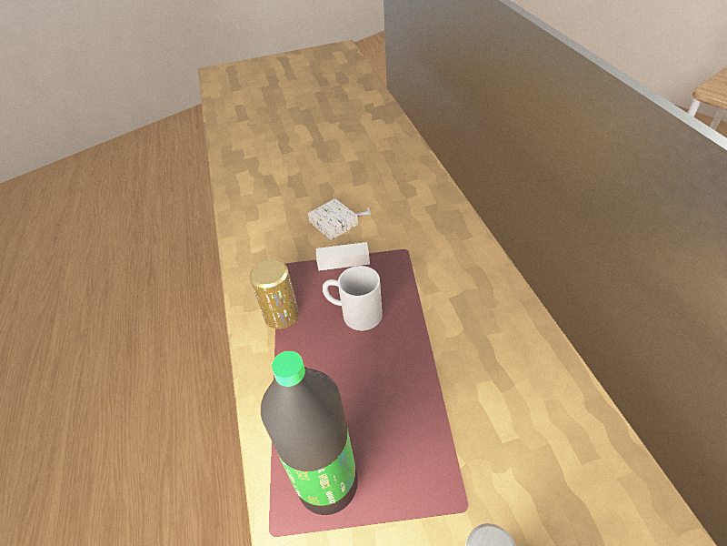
I'd like to know the distance between the bottle at pixel [310, 434] and the mug at pixel [358, 307].
(A) 351 millimeters
(B) 544 millimeters
A
Depth of pixel [366, 133] from the viewer?
(A) 12174 millimeters
(B) 2795 millimeters
(C) 5833 millimeters
(D) 1339 millimeters
D
From the camera, how far is pixel [106, 500]?
(A) 645 millimeters
(B) 299 millimeters
(C) 1394 millimeters
(D) 3011 millimeters
C
how far away is the can at pixel [274, 293] from the camera in this shot
(A) 1694 millimeters
(B) 3518 millimeters
(C) 816 millimeters
C
Depth to the bottle at pixel [310, 434], please.
(A) 494 millimeters
(B) 237 millimeters
A
Who's farther from the camera here, the block at pixel [343, 256] or the mug at pixel [358, 307]?
(A) the mug
(B) the block
B
Straight-line distance, the can at pixel [274, 293] to the block at pixel [343, 256]?
(A) 338 millimeters
(B) 199 millimeters
B
Tell me how far into the scene pixel [353, 485] sits, measured from the camera.
(A) 656 millimeters
(B) 150 millimeters
(C) 1369 millimeters
(D) 314 millimeters
A
